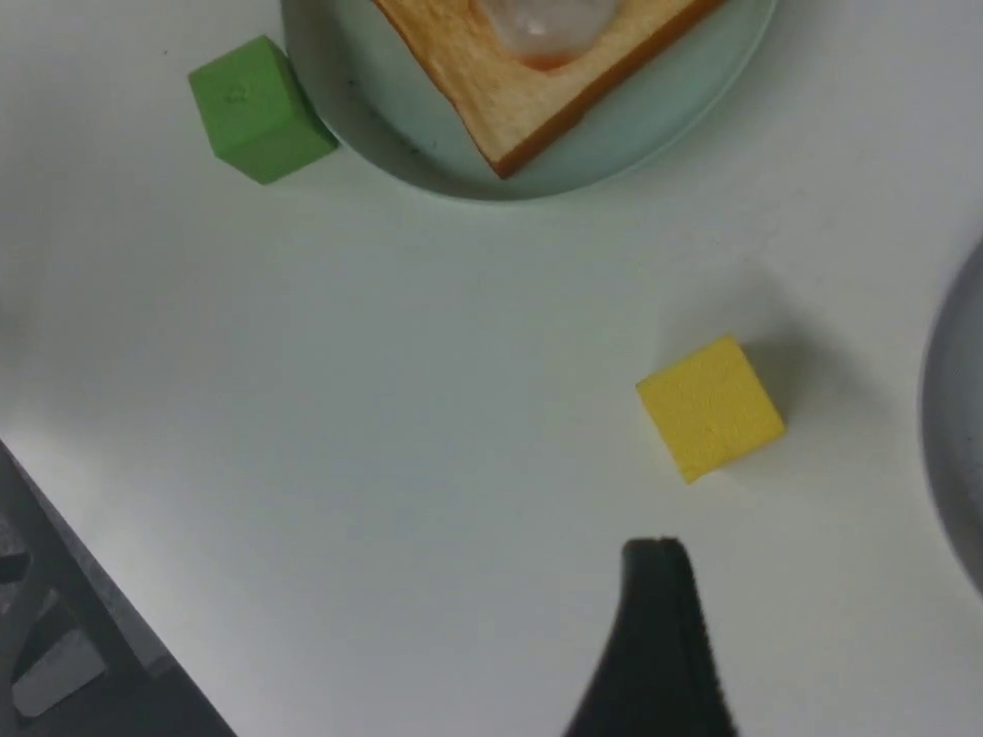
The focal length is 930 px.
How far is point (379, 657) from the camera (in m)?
0.341
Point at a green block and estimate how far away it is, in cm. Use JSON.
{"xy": [269, 136], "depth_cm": 34.0}
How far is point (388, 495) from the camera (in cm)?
34.7
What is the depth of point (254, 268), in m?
0.371
